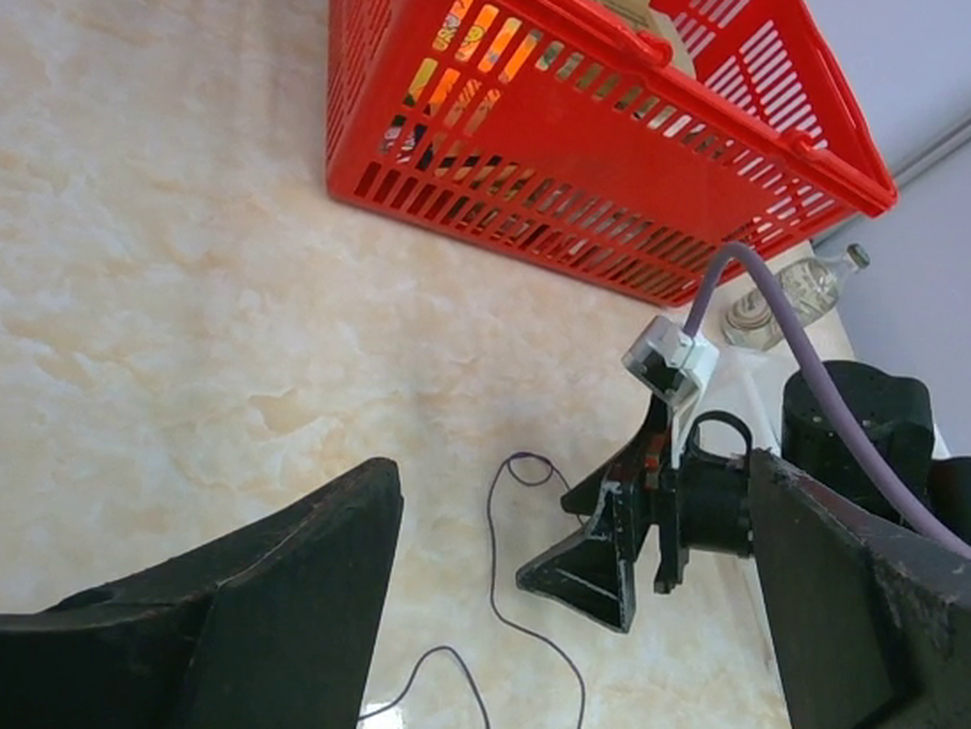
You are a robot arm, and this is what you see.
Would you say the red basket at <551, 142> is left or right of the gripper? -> left
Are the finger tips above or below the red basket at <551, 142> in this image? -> below
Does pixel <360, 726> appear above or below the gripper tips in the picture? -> below
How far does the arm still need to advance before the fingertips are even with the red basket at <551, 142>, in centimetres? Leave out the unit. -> 35.8
